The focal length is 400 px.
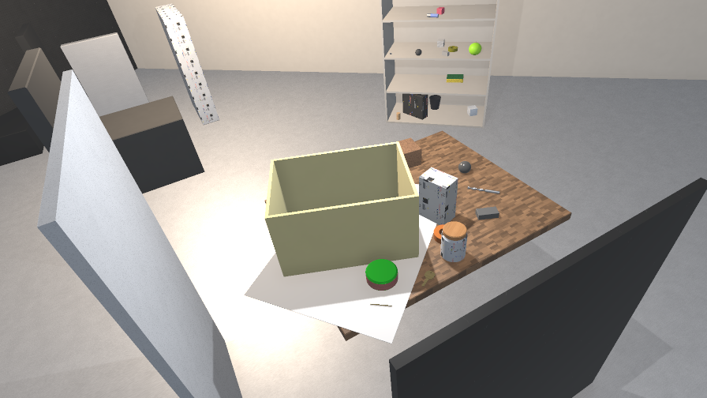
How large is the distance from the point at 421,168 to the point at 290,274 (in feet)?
2.042

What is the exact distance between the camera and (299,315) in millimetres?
1735

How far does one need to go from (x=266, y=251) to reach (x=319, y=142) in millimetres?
1063

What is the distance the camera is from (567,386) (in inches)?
48.60

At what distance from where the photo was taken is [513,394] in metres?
0.977

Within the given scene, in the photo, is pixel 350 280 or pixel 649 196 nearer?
pixel 350 280

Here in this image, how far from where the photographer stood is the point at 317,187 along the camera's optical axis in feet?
4.043

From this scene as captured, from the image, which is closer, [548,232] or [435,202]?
[435,202]

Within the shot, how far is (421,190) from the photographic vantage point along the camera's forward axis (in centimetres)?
117.0

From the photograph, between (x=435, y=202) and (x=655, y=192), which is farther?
(x=655, y=192)

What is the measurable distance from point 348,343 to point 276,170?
2.706 feet

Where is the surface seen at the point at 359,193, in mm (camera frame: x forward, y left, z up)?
(1263, -19, 19)

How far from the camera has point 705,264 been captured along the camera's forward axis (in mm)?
1729

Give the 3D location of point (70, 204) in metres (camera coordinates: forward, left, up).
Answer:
(0.556, 0.398, -0.007)

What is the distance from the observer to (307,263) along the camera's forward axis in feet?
3.527

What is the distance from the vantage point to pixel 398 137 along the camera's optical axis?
9.153ft

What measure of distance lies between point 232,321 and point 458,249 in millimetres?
1147
